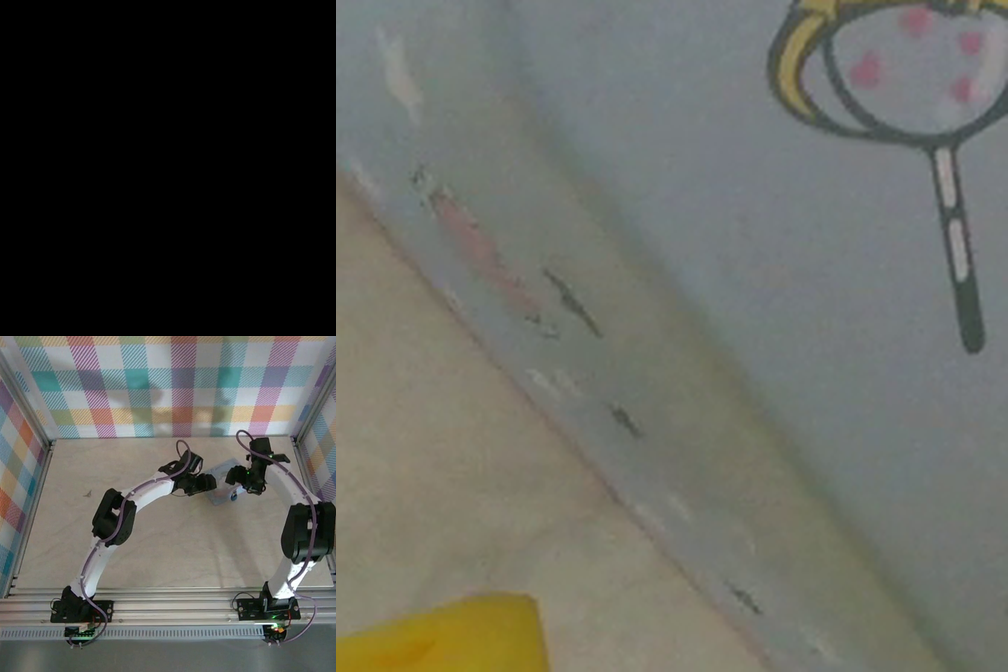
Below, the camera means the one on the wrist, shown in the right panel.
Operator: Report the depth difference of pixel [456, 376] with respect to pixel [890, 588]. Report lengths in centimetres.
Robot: 5.6 cm
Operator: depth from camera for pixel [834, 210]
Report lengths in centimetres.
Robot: 6.6 cm
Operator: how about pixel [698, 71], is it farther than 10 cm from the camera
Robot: Nope
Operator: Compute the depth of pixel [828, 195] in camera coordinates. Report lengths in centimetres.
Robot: 6.5 cm
